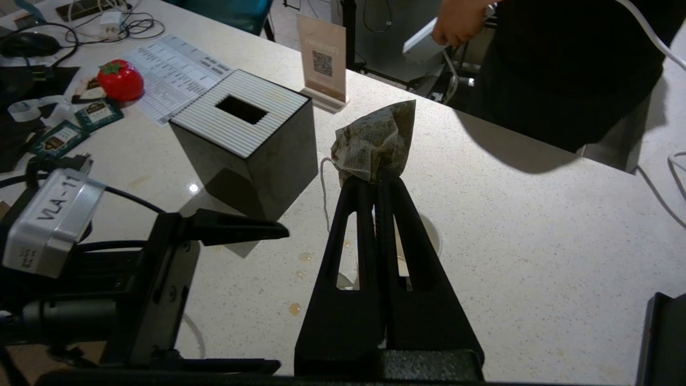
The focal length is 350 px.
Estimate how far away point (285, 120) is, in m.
0.43
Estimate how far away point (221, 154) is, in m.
0.42
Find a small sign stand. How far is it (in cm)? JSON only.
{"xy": [322, 35], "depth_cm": 57.0}
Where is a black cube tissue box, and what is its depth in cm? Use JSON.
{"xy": [244, 129], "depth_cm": 42.0}
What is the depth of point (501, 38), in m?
0.62
